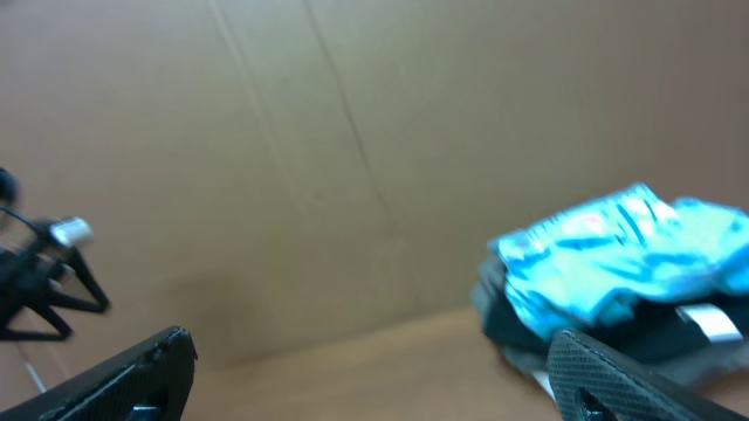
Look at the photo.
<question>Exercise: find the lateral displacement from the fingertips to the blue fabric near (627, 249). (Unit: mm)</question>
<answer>right: 249 mm</answer>
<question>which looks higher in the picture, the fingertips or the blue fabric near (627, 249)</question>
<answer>the blue fabric near (627, 249)</answer>
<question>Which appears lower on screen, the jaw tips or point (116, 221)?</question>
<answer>the jaw tips</answer>
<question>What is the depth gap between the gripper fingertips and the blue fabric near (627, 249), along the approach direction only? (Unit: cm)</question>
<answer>24.8 cm</answer>
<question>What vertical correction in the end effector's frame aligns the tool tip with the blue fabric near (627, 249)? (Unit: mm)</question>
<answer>down: 118 mm</answer>
